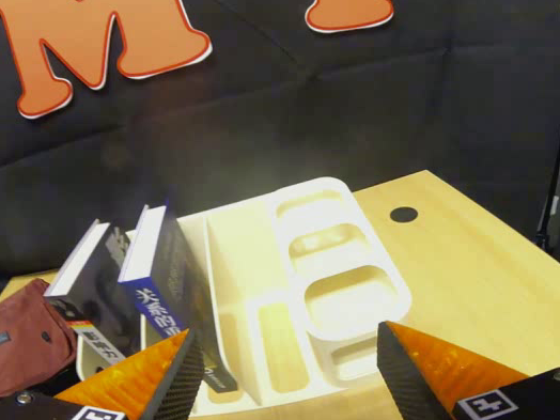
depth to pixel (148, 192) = 634 mm.
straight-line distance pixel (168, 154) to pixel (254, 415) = 489 mm.
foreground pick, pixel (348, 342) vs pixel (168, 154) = Pixel (348, 342).
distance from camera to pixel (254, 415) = 338 mm.
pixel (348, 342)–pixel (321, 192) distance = 226 mm.
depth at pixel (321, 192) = 447 mm.
